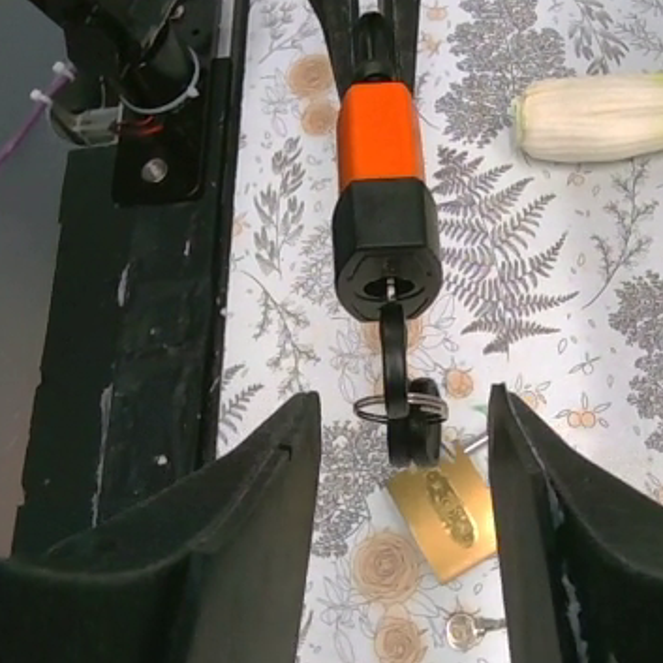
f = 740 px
[request] How far is the small key @ <468, 630> in front of your fingers, counting only the gripper's forward direction? In inches, please.
[reply] 1.9 in.
[request] Which way should the end effector shift to line up with the small key @ <468, 630>, left or right?
[reply] Right.
